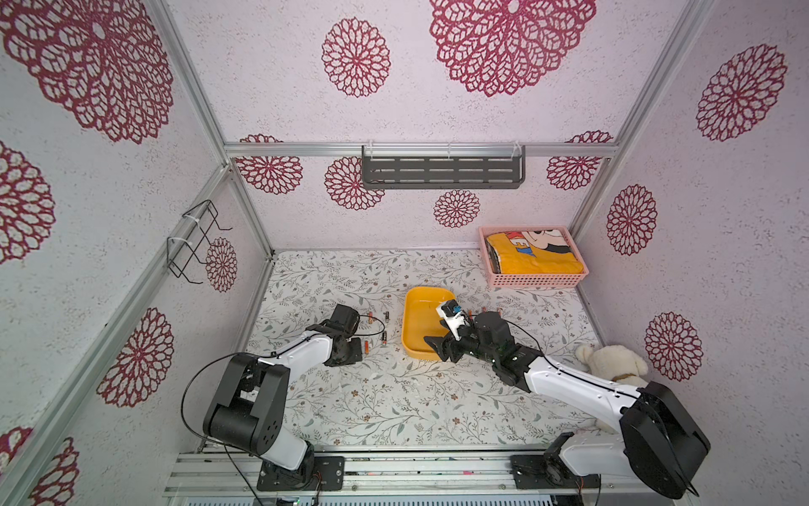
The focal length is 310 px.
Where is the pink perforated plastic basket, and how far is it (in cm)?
(515, 257), 109.0 cm
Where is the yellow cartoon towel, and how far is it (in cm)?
(535, 251), 113.8 cm
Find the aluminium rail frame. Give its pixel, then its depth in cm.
(321, 476), 74.8 cm
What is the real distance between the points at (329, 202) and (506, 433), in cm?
91.3
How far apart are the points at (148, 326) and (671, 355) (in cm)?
125.3
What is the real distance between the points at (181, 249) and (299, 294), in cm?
41.5
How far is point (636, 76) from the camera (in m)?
0.824
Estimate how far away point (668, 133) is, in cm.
79.8
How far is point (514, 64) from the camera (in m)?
0.800
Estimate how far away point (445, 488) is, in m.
0.747
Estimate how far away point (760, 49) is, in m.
0.597
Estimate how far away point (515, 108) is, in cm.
88.4
